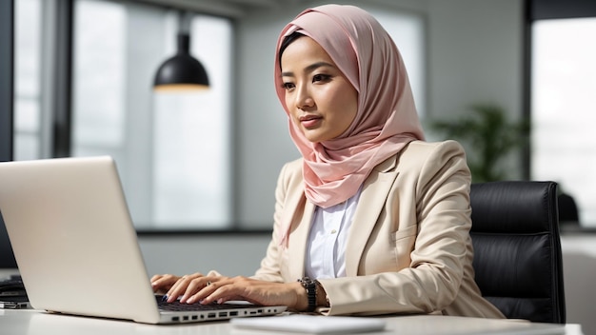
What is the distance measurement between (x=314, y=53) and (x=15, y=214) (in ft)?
2.44

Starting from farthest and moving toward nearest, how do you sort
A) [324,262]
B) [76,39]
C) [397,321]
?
1. [76,39]
2. [324,262]
3. [397,321]

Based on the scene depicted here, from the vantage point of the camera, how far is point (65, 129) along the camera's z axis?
6117 millimetres

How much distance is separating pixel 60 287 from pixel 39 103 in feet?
15.3

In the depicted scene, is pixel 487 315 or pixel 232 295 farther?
pixel 487 315

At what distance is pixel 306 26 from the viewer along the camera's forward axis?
196 centimetres

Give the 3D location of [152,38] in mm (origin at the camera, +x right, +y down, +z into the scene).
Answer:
(-1101, -979, 6582)

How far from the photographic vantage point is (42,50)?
5.96m

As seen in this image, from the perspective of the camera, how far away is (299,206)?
202 cm

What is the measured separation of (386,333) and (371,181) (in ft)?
2.31

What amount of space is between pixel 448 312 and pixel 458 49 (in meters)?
5.60

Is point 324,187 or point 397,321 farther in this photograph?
point 324,187

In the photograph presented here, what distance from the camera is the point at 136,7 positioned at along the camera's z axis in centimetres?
647

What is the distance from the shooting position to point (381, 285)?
1.60m

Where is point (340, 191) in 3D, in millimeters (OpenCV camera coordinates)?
(94, 54, 1921)

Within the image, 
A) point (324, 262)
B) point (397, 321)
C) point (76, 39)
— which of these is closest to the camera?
point (397, 321)

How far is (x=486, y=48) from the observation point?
717 cm

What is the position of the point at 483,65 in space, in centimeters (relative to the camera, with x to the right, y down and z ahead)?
(154, -85, 720)

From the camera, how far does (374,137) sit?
2.00 metres

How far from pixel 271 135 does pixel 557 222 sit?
509 cm

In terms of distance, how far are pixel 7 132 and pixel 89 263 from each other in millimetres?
1096

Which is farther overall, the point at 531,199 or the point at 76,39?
the point at 76,39

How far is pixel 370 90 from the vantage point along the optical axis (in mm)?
2006
